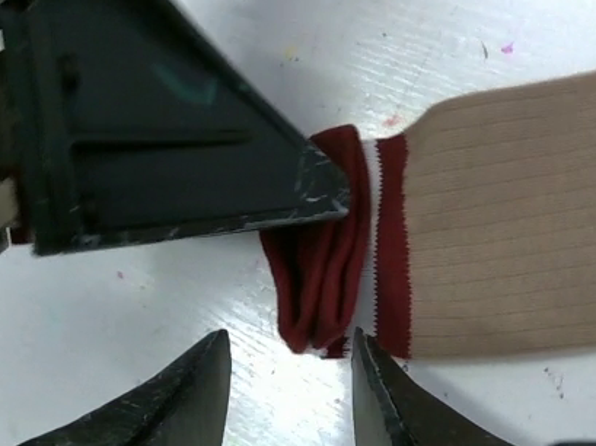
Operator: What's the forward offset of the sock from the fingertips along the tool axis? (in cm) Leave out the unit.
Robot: 4.0
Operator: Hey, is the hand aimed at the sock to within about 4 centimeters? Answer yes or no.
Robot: No.
